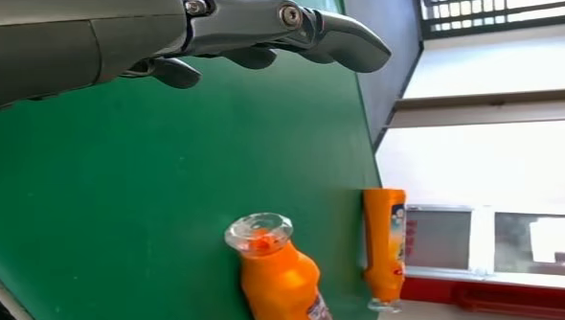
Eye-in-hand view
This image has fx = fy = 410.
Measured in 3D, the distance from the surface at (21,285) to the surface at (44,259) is 1.9 cm.
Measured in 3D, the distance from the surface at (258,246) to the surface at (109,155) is 15.7 cm.
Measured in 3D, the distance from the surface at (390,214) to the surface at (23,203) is 54.2 cm.
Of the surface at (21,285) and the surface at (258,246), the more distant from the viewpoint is the surface at (258,246).
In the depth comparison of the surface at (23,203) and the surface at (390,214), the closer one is the surface at (23,203).
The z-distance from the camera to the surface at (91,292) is 27.2 cm.
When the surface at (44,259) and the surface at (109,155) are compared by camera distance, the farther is the surface at (109,155).
